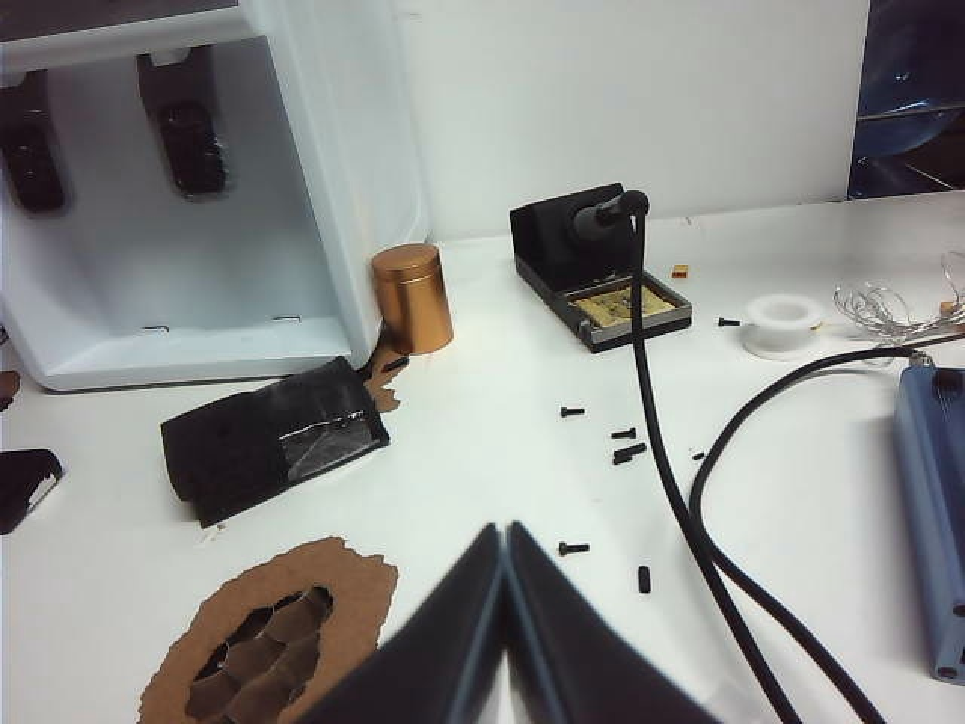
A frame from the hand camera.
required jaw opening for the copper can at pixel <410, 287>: 4.4 cm.
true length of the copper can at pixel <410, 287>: 7.4 cm.
